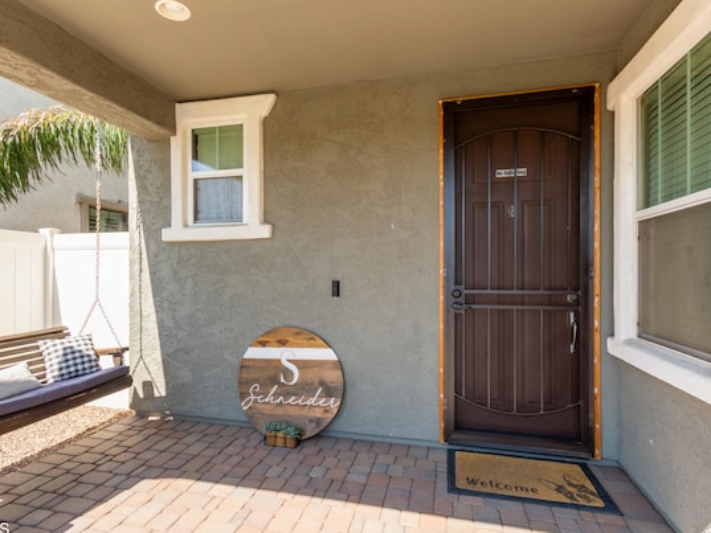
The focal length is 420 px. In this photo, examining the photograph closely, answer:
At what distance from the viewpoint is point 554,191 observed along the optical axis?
123 inches

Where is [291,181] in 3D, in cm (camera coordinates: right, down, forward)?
(-55, -72, 356)

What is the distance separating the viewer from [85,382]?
10.3ft

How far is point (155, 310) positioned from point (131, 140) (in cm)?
164

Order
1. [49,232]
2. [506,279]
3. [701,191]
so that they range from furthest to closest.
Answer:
[49,232] > [506,279] > [701,191]

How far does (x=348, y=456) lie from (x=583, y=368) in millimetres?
1837

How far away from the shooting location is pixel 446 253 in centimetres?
325

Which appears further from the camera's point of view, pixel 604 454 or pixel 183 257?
pixel 183 257

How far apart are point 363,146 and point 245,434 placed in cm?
262

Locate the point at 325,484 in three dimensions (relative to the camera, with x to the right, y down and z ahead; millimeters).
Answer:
(-202, 1436, 2712)

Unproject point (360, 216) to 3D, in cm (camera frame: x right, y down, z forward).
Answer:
(4, -41, 341)

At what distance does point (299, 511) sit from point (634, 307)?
2.46 metres

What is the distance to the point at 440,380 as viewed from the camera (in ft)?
10.7

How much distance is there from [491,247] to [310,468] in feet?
6.89

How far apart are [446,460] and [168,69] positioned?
11.8ft

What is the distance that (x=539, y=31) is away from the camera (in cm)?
275

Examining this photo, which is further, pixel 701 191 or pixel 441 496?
pixel 441 496

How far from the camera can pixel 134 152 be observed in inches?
154

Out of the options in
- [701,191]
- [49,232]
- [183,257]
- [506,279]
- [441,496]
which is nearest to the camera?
[701,191]

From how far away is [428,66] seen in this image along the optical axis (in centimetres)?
320

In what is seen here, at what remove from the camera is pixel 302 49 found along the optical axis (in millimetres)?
2918

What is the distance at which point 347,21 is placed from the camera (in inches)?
102
